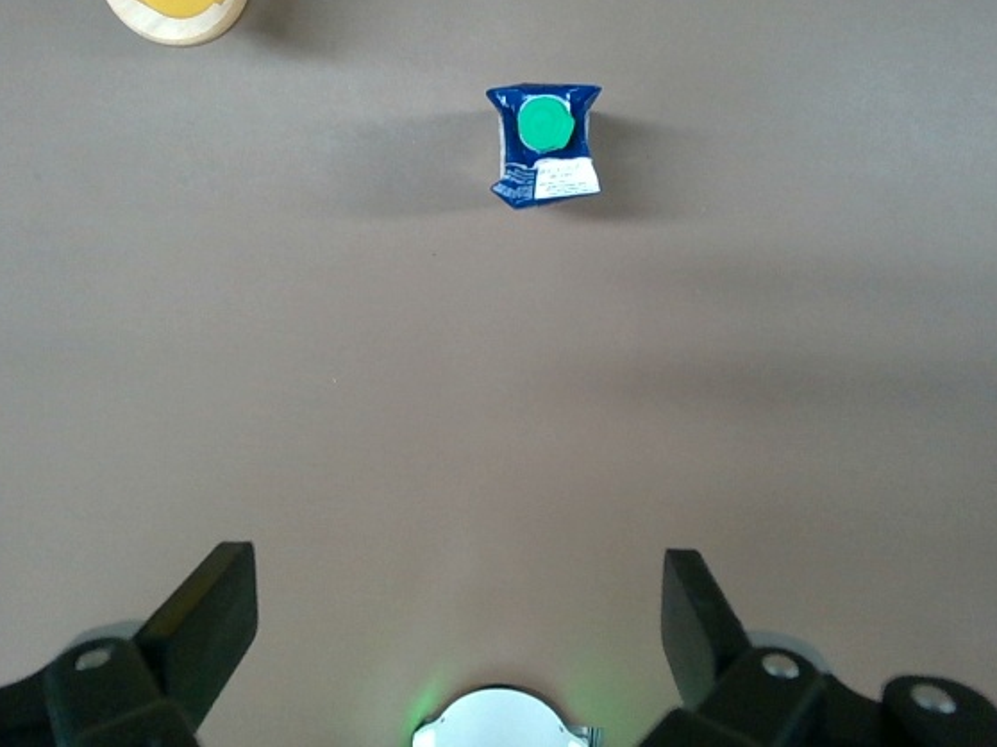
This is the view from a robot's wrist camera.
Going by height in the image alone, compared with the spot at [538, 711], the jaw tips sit higher.
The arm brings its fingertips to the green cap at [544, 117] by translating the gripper 3.3 centimetres right, 16.2 centimetres up and 25.4 centimetres forward.
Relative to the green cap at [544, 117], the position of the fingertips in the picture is lower.
